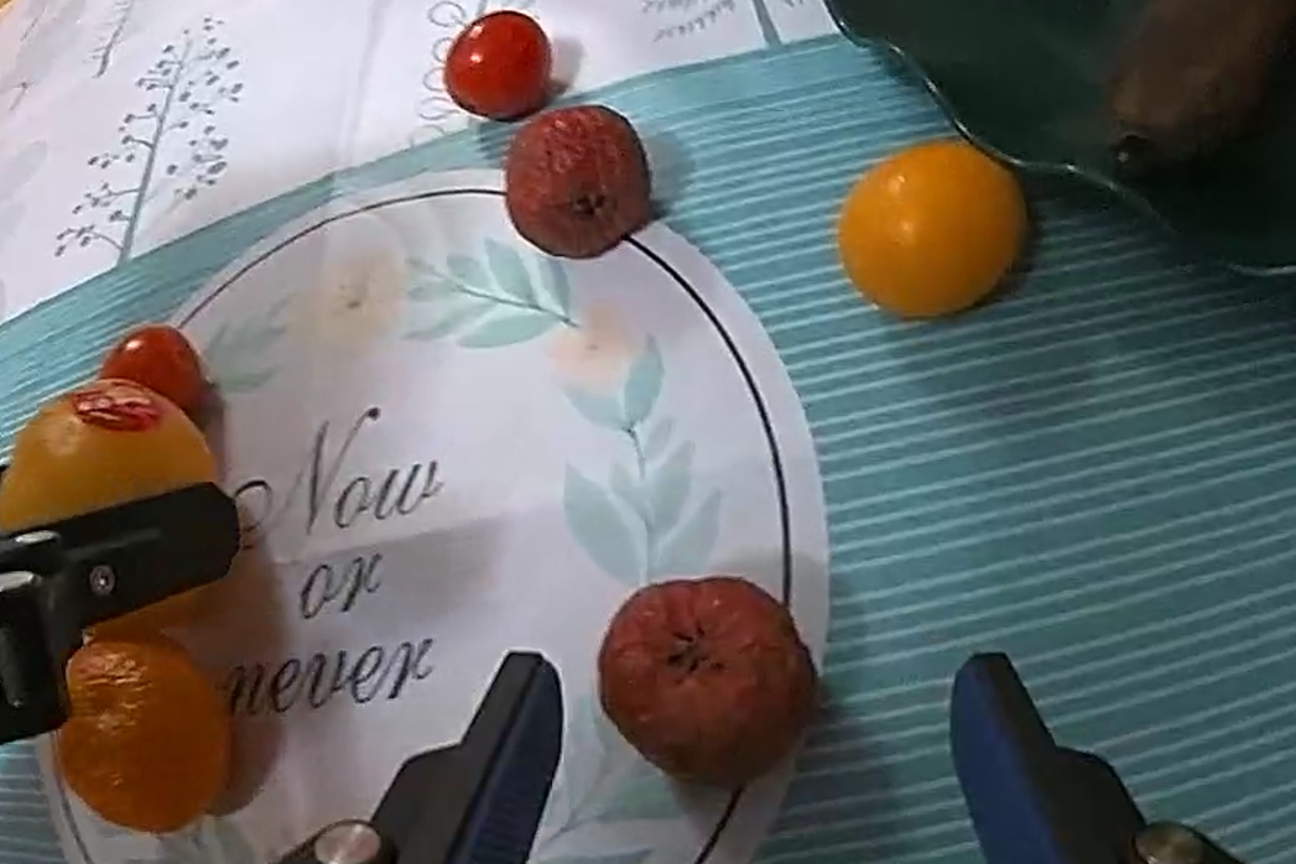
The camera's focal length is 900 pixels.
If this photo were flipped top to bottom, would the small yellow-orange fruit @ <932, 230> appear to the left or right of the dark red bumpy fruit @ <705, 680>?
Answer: right
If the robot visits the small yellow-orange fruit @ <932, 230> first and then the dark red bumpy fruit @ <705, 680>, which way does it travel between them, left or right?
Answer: left
